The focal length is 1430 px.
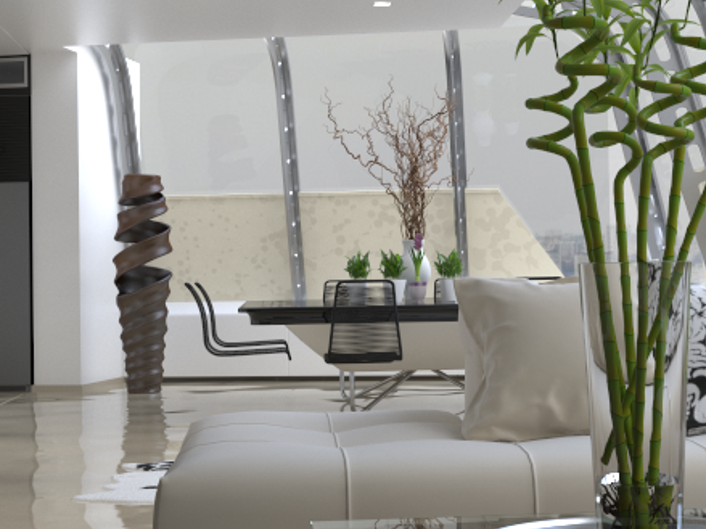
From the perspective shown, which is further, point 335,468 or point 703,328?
point 703,328

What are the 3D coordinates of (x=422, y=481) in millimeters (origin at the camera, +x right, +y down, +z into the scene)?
(169, 527, 3468)

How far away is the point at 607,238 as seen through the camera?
42.1ft

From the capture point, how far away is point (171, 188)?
13.4 meters

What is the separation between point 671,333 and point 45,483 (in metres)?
4.72

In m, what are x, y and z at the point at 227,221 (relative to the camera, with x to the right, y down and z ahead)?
(-1.16, -0.41, 13.33)

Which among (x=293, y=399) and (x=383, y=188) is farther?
(x=383, y=188)

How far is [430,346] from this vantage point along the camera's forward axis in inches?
359

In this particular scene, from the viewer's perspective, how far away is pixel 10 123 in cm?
1242

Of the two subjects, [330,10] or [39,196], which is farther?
[39,196]

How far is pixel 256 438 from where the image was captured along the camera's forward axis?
13.0ft

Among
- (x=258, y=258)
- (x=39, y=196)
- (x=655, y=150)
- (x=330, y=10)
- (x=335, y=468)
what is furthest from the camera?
(x=258, y=258)

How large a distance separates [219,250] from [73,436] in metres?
4.92

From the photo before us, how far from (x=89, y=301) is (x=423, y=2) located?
13.9 feet

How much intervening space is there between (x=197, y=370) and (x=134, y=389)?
4.15 ft

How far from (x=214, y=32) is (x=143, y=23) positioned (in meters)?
0.67

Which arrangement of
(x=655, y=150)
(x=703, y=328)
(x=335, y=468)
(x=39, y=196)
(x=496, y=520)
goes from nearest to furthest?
1. (x=655, y=150)
2. (x=496, y=520)
3. (x=335, y=468)
4. (x=703, y=328)
5. (x=39, y=196)

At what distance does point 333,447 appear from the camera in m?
3.76

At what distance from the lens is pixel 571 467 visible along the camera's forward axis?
3506mm

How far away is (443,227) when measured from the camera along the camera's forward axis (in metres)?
13.0

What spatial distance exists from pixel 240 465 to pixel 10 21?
8038 millimetres

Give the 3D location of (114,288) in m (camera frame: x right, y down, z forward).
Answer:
(-2.16, 0.22, 13.11)

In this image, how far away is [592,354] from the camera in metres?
2.51
